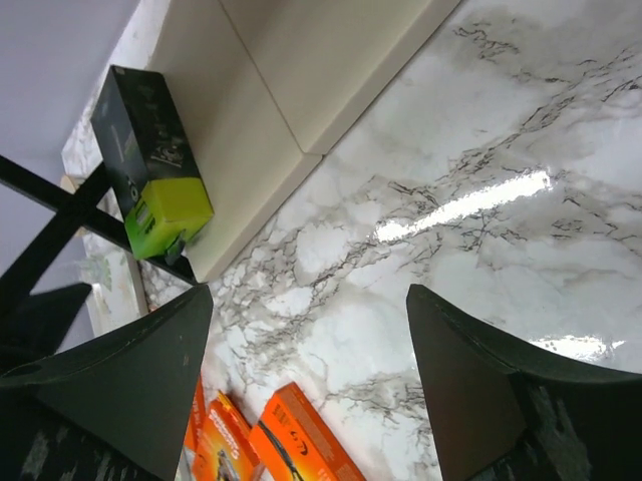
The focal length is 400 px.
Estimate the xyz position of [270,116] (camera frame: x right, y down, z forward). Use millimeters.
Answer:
(-44, -103, 321)

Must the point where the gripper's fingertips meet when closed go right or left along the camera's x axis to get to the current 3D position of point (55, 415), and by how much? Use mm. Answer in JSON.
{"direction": "left", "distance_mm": 37}

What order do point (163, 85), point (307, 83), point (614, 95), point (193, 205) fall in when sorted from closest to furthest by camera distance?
point (614, 95) < point (307, 83) < point (193, 205) < point (163, 85)

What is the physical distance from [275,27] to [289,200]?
0.142 m

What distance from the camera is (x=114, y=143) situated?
423mm

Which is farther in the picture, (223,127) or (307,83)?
(223,127)

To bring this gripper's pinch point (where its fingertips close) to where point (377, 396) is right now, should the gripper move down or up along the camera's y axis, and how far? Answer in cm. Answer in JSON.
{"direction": "down", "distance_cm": 10.8}

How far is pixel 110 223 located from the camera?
443mm

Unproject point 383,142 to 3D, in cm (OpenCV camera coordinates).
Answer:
(4.3, -7.1, 28.1)

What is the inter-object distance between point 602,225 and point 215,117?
1.060 ft

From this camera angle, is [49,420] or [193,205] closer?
[49,420]

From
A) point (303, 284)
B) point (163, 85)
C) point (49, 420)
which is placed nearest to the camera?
point (49, 420)

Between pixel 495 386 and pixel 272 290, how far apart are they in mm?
340

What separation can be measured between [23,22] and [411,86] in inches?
21.39

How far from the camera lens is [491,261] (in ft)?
0.791

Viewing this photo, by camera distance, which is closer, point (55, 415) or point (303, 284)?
point (55, 415)

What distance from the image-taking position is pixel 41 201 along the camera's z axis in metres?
0.410

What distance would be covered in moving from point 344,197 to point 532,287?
0.150 metres

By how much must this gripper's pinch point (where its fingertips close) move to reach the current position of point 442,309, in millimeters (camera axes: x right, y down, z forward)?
(40, 0, -36)

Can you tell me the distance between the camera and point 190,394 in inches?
4.86

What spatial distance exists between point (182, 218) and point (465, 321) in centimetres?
33.3

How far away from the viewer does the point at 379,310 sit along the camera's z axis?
0.309 meters

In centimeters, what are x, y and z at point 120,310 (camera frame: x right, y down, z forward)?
(-38.0, 12.7, 73.3)

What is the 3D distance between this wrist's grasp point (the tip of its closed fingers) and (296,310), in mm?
237

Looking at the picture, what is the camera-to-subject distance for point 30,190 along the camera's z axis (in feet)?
1.328

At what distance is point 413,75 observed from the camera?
25.6cm

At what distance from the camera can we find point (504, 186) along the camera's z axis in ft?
0.750
